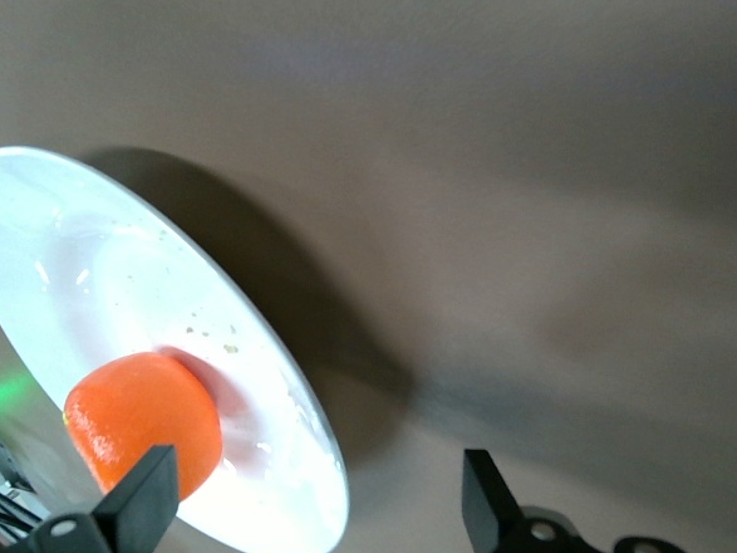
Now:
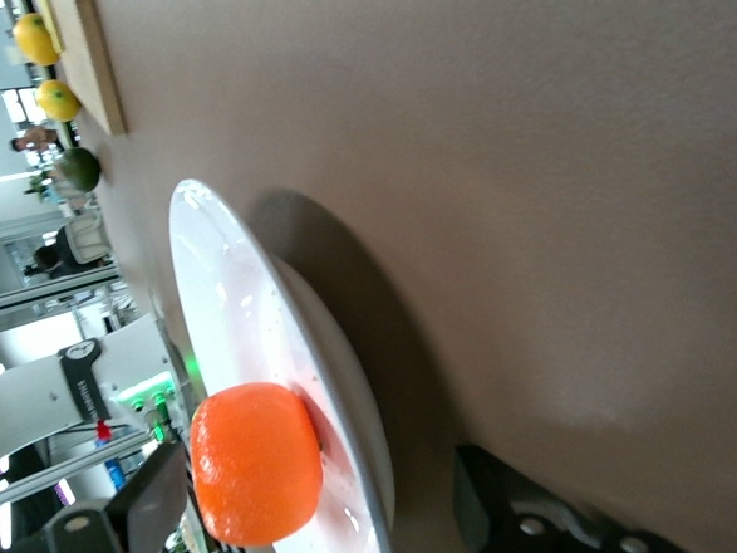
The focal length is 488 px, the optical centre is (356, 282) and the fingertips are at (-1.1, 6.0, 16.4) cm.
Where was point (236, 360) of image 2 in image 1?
[78, 349]
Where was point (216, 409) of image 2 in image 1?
[90, 393]
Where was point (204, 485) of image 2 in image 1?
[106, 464]
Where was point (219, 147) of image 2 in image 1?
out of view
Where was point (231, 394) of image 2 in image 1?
[99, 375]
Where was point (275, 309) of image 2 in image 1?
[123, 277]
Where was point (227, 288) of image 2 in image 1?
[54, 266]
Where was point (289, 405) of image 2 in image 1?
[167, 365]
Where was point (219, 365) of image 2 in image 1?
[58, 362]
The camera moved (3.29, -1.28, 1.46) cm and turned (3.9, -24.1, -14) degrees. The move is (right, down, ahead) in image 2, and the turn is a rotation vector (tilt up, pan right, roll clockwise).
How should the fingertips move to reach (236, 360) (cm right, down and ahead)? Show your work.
Same point in image 1: (78, 349)
Lens distortion: small
With the camera's turn undone = (78, 349) rotated by (-3.9, 24.1, 14) degrees = (295, 334)
Disparity in x = 295 - 236 = 59 px
Pixels from centre = 295 - 356 = -61 px
Depth = (focal length * move right - pixels from centre * move ahead) / disparity = (488 * 3.29 - (-61) * 1.46) / 59 = (1605.52 - (-89.06)) / 59 = 1694.58 / 59 = 28.7 cm
Right of the camera = (x - centre x) * depth / focal length = (236 - 356) * 28.7 / 488 = -7.1 cm
Down from the camera = (y - centre y) * depth / focal length = (360 - 282) * 28.7 / 488 = 4.6 cm
From the fingertips = (right, down, depth) - fingertips = (-7.1, 4.6, 28.7) - (-1.1, 6.0, 16.4) = (-6.0, -1.4, 12.3) cm
Between the fingers? no
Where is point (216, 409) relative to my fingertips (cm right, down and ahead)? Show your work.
Same point in image 1: (90, 393)
Lens distortion: small
With the camera's turn undone = (90, 393) rotated by (-3.9, 24.1, 14) degrees = (295, 375)
Disparity in x = 295 - 216 = 79 px
Pixels from centre = 295 - 356 = -61 px
Depth = (focal length * move right - pixels from centre * move ahead) / disparity = (488 * 3.29 - (-61) * 1.46) / 79 = (1605.52 - (-89.06)) / 79 = 1694.58 / 79 = 21.5 cm
Right of the camera = (x - centre x) * depth / focal length = (216 - 356) * 21.5 / 488 = -6.2 cm
Down from the camera = (y - centre y) * depth / focal length = (409 - 282) * 21.5 / 488 = 5.6 cm
From the fingertips = (right, down, depth) - fingertips = (-6.2, 5.6, 21.5) - (-1.1, 6.0, 16.4) = (-5.1, -0.4, 5.1) cm
Between the fingers? no
